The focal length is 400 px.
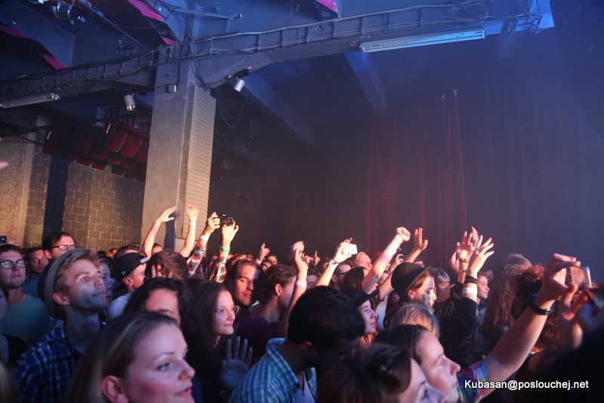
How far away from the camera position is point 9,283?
9.70 feet

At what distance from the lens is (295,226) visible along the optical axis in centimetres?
1195

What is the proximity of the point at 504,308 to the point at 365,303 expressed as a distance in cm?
111

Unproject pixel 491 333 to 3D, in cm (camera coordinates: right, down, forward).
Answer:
(128, 90, 270)

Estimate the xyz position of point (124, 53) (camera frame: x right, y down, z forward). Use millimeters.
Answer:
(-2880, -2401, 6484)

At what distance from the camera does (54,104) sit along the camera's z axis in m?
8.62

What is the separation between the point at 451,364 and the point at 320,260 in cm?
628

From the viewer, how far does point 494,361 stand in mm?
1758

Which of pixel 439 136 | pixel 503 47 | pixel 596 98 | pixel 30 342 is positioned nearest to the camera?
pixel 30 342

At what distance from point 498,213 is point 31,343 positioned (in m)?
8.20

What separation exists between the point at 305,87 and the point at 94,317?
7249 millimetres

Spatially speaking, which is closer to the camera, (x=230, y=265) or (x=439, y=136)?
(x=230, y=265)

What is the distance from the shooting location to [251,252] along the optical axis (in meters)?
12.3

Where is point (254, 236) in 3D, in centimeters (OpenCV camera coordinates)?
(-147, 109, 1240)

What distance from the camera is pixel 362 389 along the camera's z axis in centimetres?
117

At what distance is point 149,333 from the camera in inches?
50.2

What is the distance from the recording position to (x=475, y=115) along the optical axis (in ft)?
28.5

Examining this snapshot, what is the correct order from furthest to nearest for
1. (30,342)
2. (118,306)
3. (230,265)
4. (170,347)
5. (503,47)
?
(503,47)
(230,265)
(30,342)
(118,306)
(170,347)

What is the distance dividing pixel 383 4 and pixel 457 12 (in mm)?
960

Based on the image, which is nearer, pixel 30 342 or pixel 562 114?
pixel 30 342

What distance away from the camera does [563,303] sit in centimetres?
136

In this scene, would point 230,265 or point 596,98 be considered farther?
point 596,98

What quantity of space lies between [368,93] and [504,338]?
271 inches
